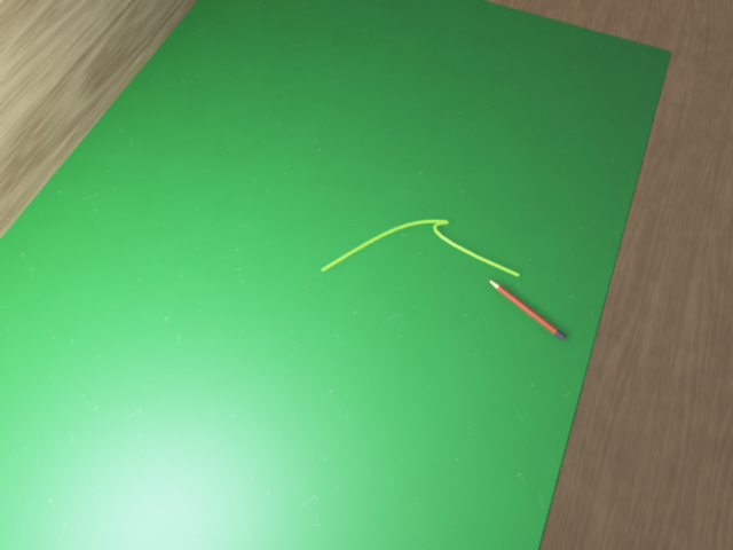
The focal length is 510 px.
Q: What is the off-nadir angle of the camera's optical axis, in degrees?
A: Around 25 degrees.
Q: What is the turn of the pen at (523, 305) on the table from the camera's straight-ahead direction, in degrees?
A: Around 45 degrees.
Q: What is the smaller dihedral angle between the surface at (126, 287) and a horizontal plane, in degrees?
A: Around 0 degrees.
